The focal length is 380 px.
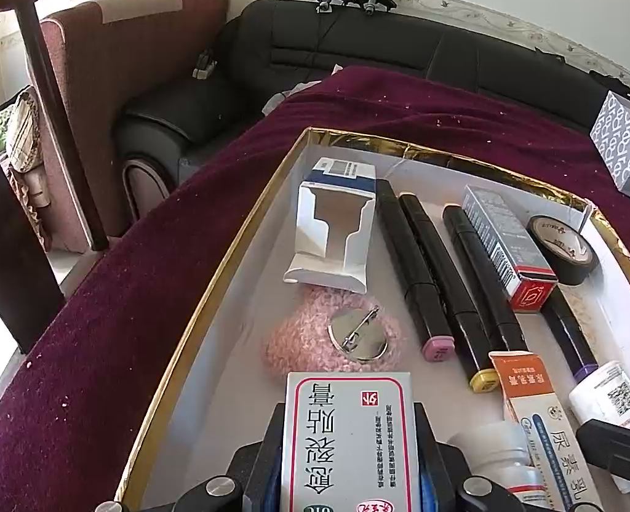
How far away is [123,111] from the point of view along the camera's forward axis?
1.075m

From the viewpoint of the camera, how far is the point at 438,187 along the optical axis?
0.837 feet

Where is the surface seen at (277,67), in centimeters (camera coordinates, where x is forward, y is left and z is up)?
(136.3, 15.8, 75.2)

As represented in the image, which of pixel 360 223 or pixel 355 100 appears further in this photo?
pixel 355 100

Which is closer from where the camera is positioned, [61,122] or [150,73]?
[61,122]

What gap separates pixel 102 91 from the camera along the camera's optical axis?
96.3cm

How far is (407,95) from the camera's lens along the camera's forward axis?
51.6cm

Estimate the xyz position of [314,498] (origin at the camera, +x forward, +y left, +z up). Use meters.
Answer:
(0.072, 0.001, -0.054)

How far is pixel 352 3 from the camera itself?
1.291m

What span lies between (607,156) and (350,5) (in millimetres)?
1255

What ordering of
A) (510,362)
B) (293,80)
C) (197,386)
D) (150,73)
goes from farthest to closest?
1. (293,80)
2. (150,73)
3. (510,362)
4. (197,386)

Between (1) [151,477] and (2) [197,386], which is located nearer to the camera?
(1) [151,477]

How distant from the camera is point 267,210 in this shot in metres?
0.180

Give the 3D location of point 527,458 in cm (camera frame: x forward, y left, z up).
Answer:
(9.1, -6.6, -6.1)

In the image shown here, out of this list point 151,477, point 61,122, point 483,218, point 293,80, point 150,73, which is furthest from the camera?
point 293,80

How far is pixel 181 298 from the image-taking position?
16.7cm

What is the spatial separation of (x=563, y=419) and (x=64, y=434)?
198mm

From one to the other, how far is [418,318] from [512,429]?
72 millimetres

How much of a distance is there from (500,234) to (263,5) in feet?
5.137

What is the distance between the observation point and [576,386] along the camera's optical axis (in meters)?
0.150

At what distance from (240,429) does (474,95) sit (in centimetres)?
65.9

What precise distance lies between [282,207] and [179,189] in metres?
0.077

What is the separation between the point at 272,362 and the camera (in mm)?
129
